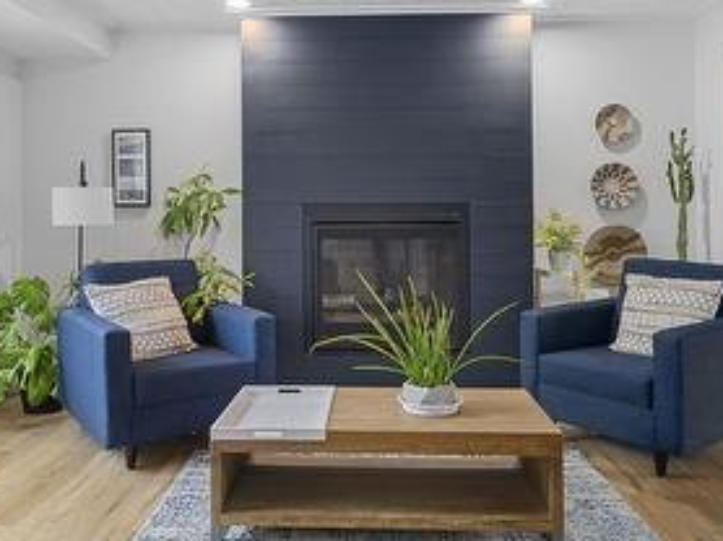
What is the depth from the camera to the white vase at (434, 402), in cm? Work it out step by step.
Edge pixels: (398, 398), (463, 401)
Actual span across the line of sight ≈ 23.6 cm
Apparent span = sqrt((463 - 398)^2 + (401 - 398)^2) = 65 px
Focal length ≈ 720 px
Depth = focal length * actual span / apparent span = 720 * 23.6 / 65 = 261.4 cm
